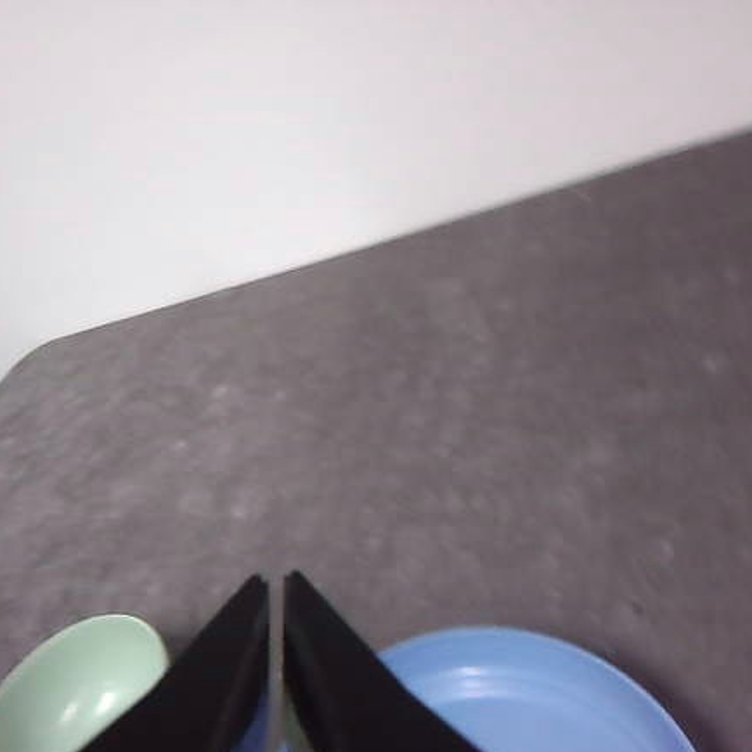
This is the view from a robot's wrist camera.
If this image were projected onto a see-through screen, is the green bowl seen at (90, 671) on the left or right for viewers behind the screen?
Right

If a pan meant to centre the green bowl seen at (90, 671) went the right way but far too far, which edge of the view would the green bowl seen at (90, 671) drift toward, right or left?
Right

